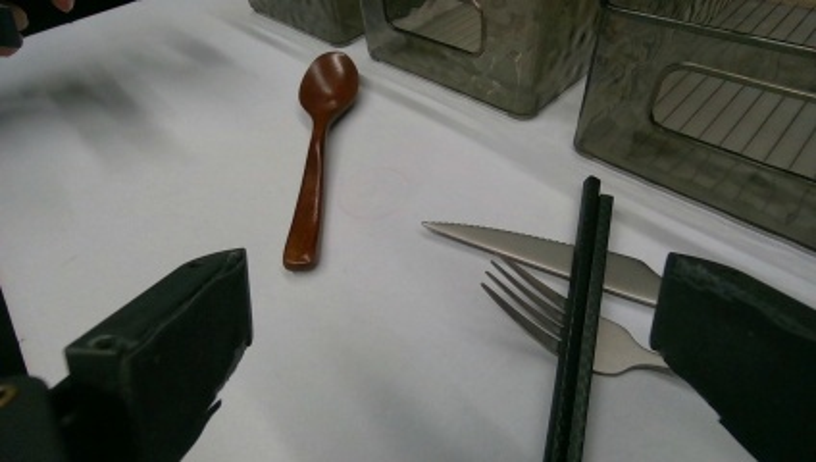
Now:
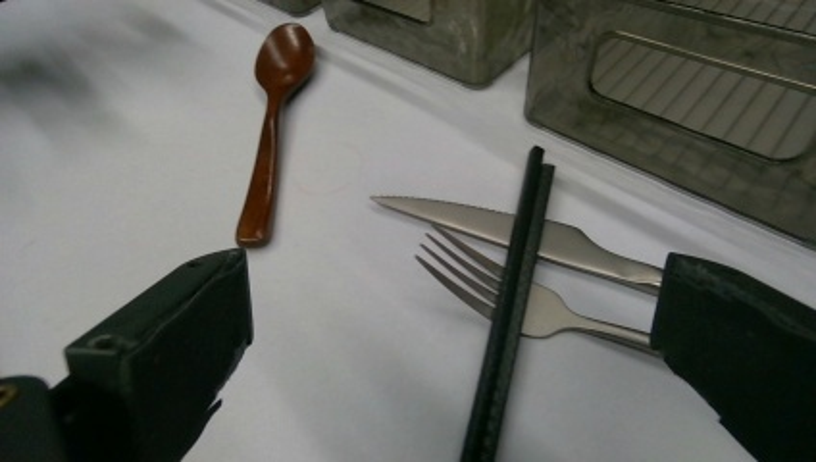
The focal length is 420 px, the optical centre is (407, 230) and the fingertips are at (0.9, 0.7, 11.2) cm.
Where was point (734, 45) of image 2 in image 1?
[807, 74]
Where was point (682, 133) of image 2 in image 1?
[743, 163]
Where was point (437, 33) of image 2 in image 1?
[485, 64]
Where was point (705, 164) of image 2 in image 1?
[770, 197]
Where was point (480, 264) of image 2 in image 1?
[544, 295]
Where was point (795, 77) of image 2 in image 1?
out of view
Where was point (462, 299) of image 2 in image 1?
[528, 331]
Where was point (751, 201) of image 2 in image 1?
out of view
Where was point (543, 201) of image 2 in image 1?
[604, 232]
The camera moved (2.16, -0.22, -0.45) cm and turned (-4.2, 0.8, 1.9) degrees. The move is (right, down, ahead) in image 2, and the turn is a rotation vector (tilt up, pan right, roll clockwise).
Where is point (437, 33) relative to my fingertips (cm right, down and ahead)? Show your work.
Same point in image 1: (485, 64)
Lens distortion: small
With the camera's turn undone = (485, 64) rotated by (4.2, -0.8, -1.9) degrees = (475, 25)
Shift in x = 475 − 437 = 38 px
Pixels from centre = 475 − 407 = 68 px
Depth = (focal length × move right − pixels from centre × move ahead) / shift = (420 × 2.16 − 68 × (-0.45)) / 38 = (907.2 − (-30.6)) / 38 = 937.8 / 38 = 24.7 cm
Right of the camera = (x − centre x) × depth / focal length = (437 − 407) × 24.7 / 420 = 1.8 cm
Down from the camera = (y − centre y) × depth / focal length = (33 − 230) × 24.7 / 420 = -11.6 cm
Offset = (right, down, depth) − fingertips = (1.8, -11.6, 24.7) − (0.9, 0.7, 11.2) = (0.9, -12.3, 13.5) cm
Would the fingertips close on that exact spot? no
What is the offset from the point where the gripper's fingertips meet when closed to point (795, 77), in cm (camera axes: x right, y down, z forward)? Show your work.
Same point in image 1: out of view, so can't triangulate
Depth by eye ≈ 13.5 cm
Right of the camera ≈ 12.6 cm
Down from the camera ≈ -5.0 cm
Offset = (right, down, depth) − fingertips = (12.6, -5.0, 13.5) − (0.9, 0.7, 11.2) = (11.7, -5.7, 2.3) cm
Would the fingertips close on that exact spot? no
